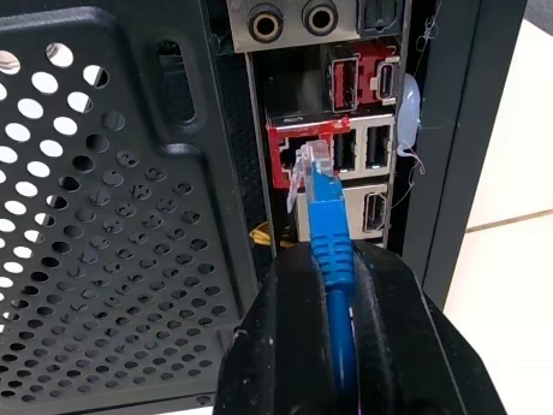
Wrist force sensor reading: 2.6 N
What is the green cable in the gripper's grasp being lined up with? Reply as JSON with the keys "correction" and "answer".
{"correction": "The cable is blue, not green.", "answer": "A red-edged socket on the computer's port panel"}
Depth of pixel 356,385 from the viewer?
Roughly 0.073 meters.
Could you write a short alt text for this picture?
A black gripper holds a network cable up to the ports on the back of a computer.
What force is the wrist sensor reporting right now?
2.6 N
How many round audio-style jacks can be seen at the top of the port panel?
Two jacks
Is it the case that pixel 137,320 lies farther from the camera than the red-framed port at 290,146? Yes or no?
Yes.
